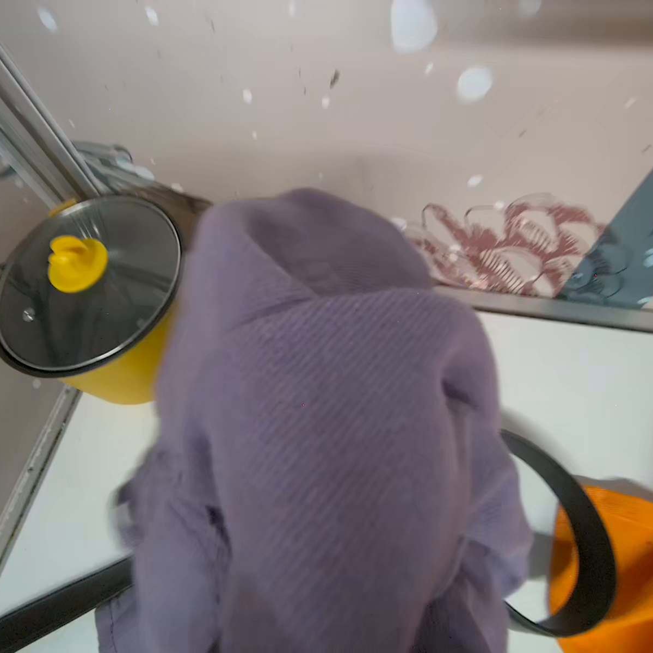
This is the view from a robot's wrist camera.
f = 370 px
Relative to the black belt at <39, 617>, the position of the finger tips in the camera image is higher.
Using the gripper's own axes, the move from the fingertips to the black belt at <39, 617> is 0.23 m left, 0.26 m down and 0.11 m forward.
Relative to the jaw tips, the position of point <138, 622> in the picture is lower.
